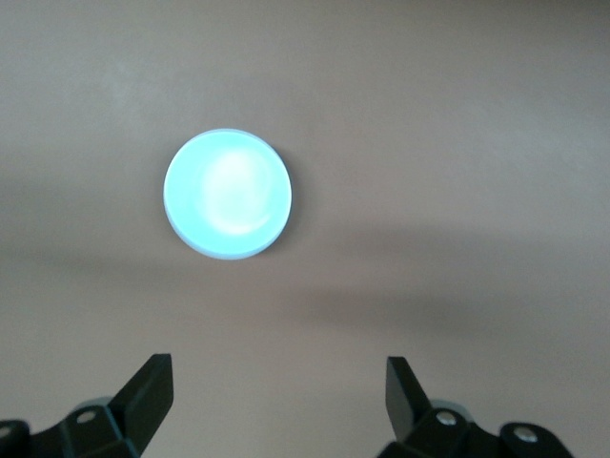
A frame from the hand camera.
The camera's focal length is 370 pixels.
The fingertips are 24.3 centimeters off the table.
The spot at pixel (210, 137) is 3.5 centimeters above the table.
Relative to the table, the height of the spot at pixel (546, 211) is 0.0 centimeters.
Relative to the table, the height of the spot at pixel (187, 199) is 2.1 centimeters.
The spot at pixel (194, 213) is 1.7 centimeters above the table.
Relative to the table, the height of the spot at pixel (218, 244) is 2.5 centimeters.
